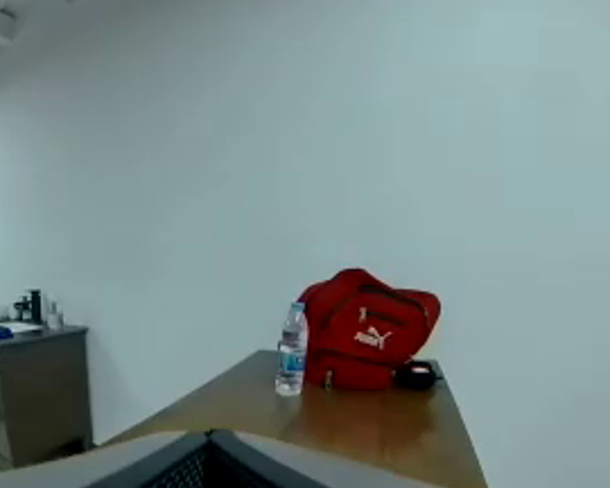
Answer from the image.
Q1. Could you estimate how far the spot at column 233, row 66 is from the camera? In mm, please.
A1. 1224 millimeters

Q2. Is the separation between the spot at column 509, row 416 and the camera under 600 millimeters? Return a boolean.
A2. false

Q3. Depth comparison between the spot at column 102, row 423 and the spot at column 405, row 391: which is farther?
A3. the spot at column 102, row 423

